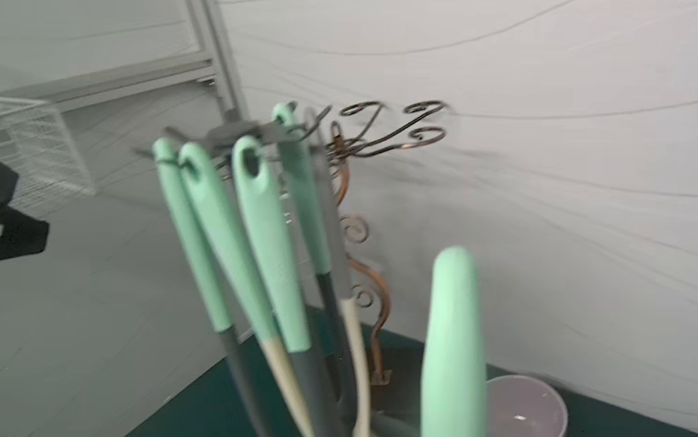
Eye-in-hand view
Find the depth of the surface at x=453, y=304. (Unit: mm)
About 75 mm
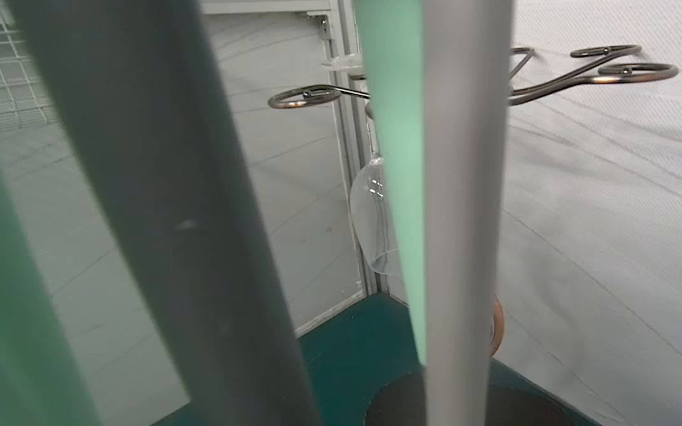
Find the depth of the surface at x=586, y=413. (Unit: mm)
About 424 mm
